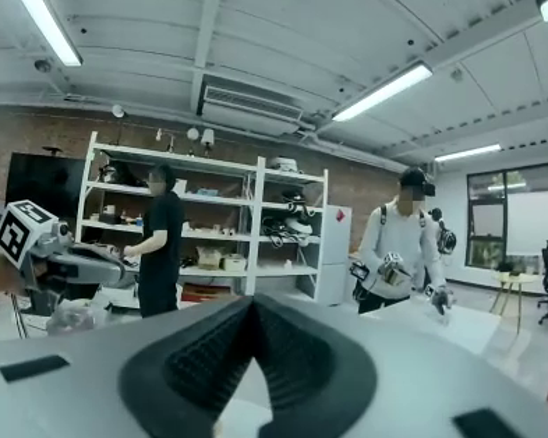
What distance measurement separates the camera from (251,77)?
1.986 m

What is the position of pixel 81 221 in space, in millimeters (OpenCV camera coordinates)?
(-1920, 84, 1629)

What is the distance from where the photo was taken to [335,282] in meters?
3.005

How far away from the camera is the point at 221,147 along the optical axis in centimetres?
282.9

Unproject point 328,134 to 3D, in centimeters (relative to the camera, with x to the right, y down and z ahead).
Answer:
(100.9, -150.5, 356.3)

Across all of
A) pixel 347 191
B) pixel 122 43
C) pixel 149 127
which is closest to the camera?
pixel 122 43

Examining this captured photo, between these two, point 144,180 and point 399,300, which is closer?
point 399,300

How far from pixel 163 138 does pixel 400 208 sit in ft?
9.337

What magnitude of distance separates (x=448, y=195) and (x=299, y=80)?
15.175 ft

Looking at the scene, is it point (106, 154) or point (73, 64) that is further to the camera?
point (106, 154)

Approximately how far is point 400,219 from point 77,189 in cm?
308.5

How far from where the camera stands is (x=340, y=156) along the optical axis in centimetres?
354.7

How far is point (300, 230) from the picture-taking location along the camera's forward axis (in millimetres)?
2741

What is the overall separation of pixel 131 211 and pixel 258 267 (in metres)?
1.792

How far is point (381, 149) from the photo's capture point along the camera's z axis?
4050 mm

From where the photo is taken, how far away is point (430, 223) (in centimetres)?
128.2

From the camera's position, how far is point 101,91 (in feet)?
6.805

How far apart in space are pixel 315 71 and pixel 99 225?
2772 millimetres

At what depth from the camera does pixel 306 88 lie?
7.277ft

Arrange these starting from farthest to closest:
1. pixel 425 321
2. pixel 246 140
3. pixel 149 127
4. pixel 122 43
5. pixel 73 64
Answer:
pixel 246 140 > pixel 149 127 > pixel 122 43 > pixel 73 64 > pixel 425 321

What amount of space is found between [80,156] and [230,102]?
2156 millimetres

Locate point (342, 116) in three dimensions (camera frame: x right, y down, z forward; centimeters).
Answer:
(79.1, -113.1, 214.5)

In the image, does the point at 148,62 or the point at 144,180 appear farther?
the point at 144,180
